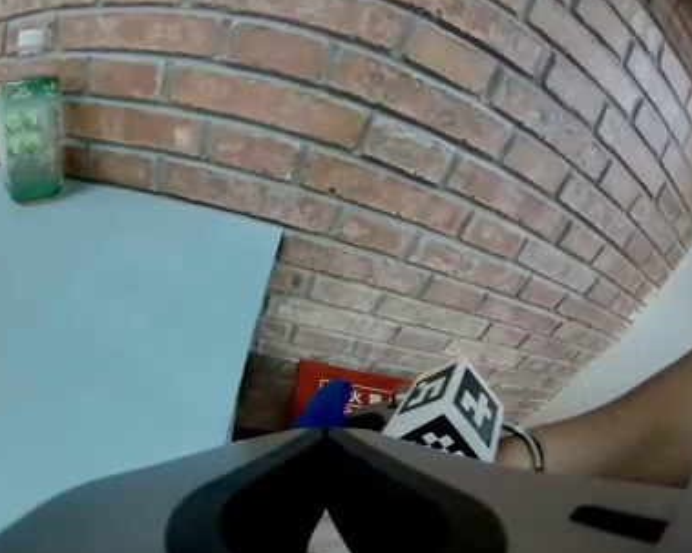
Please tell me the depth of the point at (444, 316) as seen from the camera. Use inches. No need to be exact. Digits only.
19
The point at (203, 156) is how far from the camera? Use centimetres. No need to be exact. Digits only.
31
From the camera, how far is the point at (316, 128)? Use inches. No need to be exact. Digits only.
12
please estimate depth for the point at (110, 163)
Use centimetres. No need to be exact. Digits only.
29
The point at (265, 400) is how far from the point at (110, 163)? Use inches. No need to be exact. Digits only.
23
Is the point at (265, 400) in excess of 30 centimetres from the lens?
Yes
